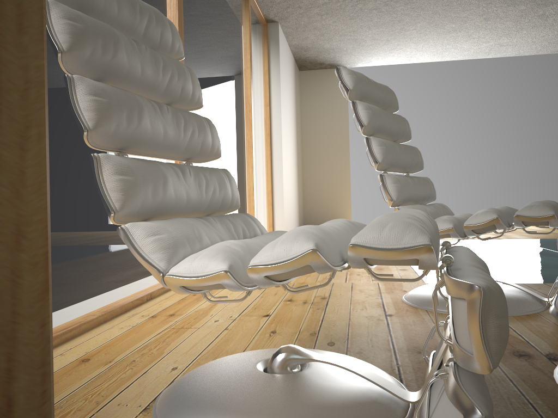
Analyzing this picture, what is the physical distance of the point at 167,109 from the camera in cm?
113

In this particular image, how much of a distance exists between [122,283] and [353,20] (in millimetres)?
4498

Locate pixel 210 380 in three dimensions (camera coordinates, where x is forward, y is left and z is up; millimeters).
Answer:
(1006, 142, -387)

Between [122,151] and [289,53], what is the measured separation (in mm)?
5587

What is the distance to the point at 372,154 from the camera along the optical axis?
1888mm

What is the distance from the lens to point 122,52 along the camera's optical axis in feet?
3.38

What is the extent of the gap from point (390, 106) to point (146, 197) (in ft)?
5.45

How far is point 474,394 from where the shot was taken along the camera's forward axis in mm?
709

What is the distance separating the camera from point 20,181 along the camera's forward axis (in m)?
0.36

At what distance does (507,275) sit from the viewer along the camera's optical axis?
99.3 inches

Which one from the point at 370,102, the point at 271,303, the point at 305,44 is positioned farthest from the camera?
the point at 305,44

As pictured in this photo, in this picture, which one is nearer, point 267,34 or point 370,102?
point 370,102

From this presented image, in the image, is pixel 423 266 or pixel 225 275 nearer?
pixel 423 266

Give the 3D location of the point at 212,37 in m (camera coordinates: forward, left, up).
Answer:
(3.32, 0.46, 1.08)

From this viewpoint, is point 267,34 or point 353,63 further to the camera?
point 353,63

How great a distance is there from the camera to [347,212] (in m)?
7.41

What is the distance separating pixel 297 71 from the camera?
7.31 meters

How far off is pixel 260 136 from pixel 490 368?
440cm

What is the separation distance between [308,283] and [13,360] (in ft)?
7.02

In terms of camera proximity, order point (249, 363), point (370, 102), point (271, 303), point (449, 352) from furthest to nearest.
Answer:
1. point (370, 102)
2. point (271, 303)
3. point (249, 363)
4. point (449, 352)

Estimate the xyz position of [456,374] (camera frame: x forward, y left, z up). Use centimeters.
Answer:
(76, -28, -28)

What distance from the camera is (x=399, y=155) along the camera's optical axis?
2.01m

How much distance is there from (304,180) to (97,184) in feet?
21.9
